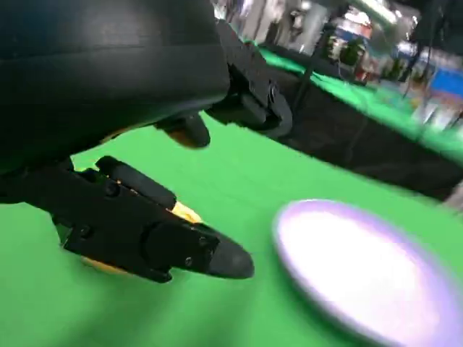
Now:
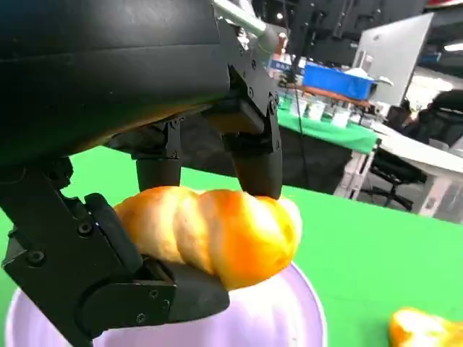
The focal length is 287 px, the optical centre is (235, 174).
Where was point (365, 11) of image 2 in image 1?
out of view
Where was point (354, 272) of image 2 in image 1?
out of view
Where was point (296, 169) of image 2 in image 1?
[405, 173]
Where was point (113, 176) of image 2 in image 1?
[278, 165]
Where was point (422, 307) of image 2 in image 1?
out of view
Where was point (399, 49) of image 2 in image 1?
out of view
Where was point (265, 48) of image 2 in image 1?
[389, 40]
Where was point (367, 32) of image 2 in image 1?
out of view
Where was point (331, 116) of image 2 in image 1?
[460, 125]
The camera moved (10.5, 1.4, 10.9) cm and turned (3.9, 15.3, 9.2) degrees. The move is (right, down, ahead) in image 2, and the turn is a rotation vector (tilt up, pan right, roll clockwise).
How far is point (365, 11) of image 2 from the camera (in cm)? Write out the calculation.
Match in image 1: out of view, so can't triangulate
Depth by eye ≈ 199.0 cm
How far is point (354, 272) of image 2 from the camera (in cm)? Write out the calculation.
Match in image 1: out of view, so can't triangulate
Depth by eye ≈ 29.6 cm
